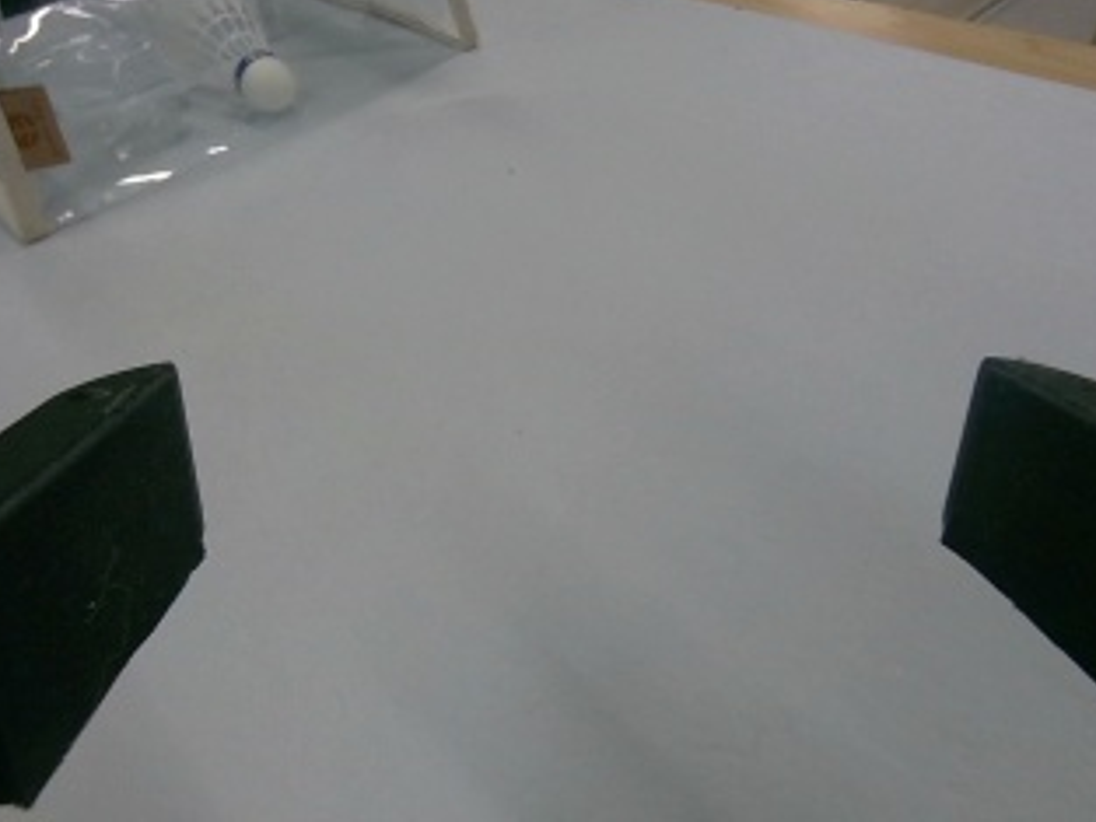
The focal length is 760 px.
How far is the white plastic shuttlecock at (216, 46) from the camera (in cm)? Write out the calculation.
Physical size: about 4.7 cm
Opposite edges: (181, 66), (261, 22)
Size in pixels = sqrt((261 - 181)^2 + (66 - 22)^2) = 91 px
Distance from the camera = focal length * physical size / size in pixels = 760 * 4.7 / 91 = 39.3 cm
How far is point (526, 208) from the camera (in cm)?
30.7
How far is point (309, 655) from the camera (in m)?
0.183
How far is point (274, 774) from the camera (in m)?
0.164
